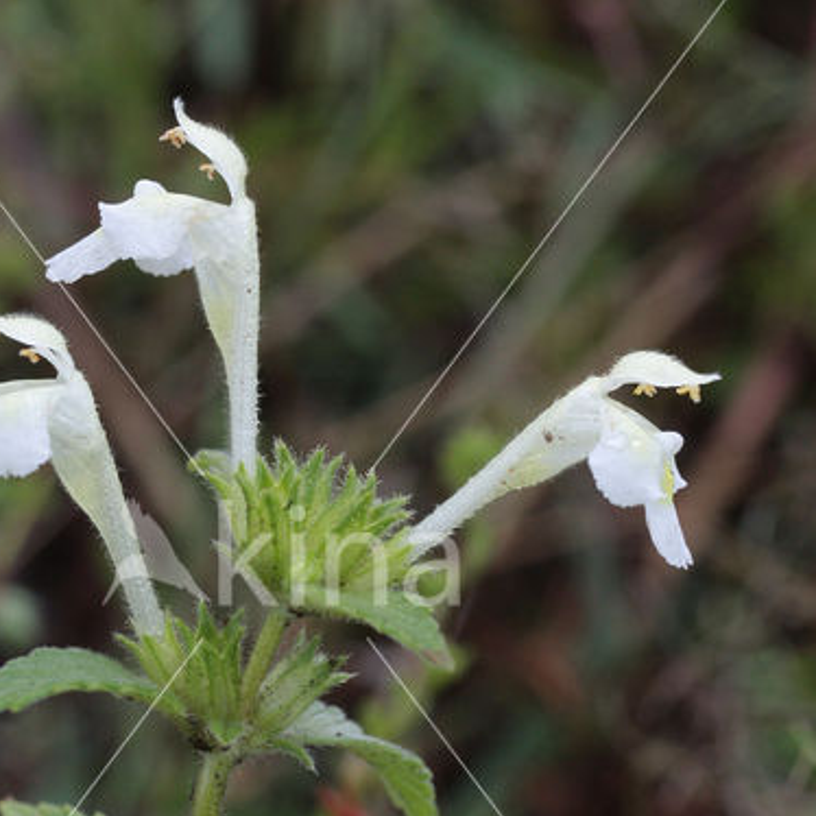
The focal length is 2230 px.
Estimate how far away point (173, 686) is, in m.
0.156
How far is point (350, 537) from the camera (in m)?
0.158
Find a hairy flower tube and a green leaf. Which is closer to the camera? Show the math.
Hairy flower tube: at (199, 252), depth ≈ 16.8 cm
Green leaf: at (33, 688), depth ≈ 14.7 cm
Depths: 14.7 < 16.8
Closer: green leaf
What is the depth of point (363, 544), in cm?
15.8
